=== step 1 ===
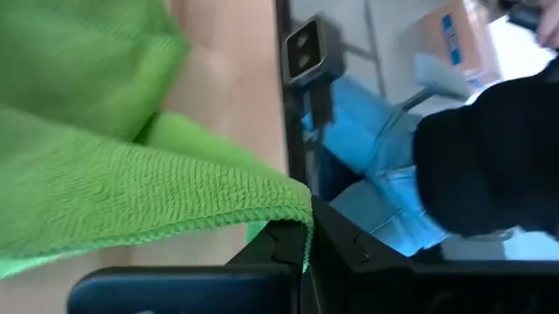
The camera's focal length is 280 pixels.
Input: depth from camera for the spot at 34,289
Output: 5.1in
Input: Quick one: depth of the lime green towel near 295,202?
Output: 3.5in
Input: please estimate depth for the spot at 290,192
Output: 3.6in
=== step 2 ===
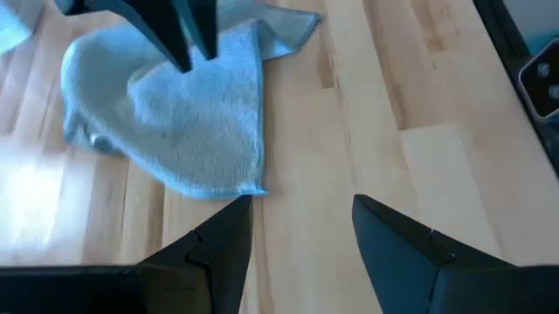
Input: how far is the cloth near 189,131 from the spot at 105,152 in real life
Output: 4.0in
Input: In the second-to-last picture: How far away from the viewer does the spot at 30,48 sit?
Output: 5.5in
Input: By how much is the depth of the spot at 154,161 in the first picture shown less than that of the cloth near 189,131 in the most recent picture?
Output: 6.9in
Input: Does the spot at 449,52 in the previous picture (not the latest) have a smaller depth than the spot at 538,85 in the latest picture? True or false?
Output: false
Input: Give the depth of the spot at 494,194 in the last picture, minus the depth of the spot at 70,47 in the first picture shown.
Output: 2.3in
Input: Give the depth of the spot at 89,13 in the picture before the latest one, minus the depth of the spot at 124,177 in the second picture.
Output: -5.2in
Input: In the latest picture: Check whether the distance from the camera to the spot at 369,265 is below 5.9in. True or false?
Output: true
